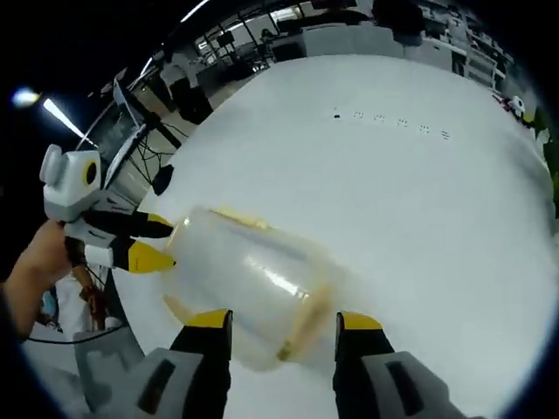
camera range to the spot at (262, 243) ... 23.2cm.
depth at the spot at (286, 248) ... 21.7cm.
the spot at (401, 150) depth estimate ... 21.3cm.
